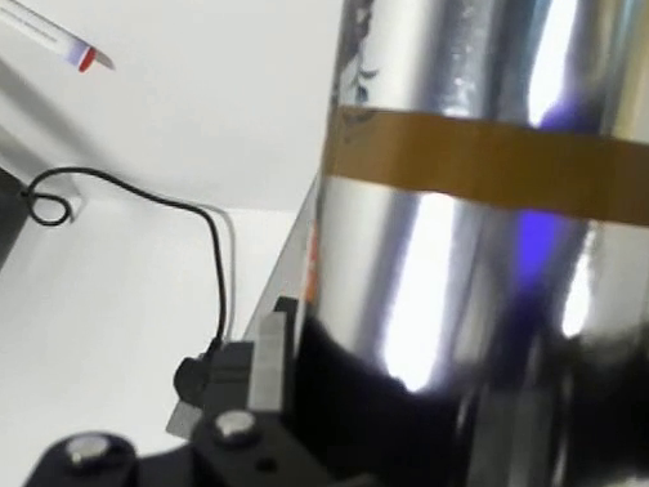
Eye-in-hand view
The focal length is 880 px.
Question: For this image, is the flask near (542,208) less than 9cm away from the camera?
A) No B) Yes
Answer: A

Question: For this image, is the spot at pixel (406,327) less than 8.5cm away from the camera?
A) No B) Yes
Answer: A

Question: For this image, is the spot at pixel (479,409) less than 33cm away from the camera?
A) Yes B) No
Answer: A

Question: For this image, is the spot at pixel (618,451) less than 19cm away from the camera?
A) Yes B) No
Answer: A

